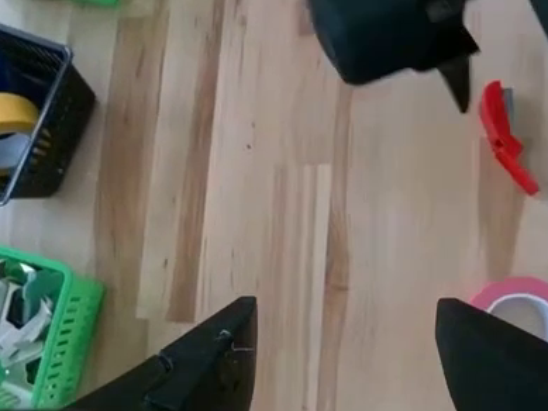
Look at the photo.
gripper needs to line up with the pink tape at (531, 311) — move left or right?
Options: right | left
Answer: right
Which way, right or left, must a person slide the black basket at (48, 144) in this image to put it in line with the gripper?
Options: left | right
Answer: right
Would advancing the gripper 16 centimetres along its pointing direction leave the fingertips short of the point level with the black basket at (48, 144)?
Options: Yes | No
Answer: Yes
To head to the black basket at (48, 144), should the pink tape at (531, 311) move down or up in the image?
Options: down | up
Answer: up
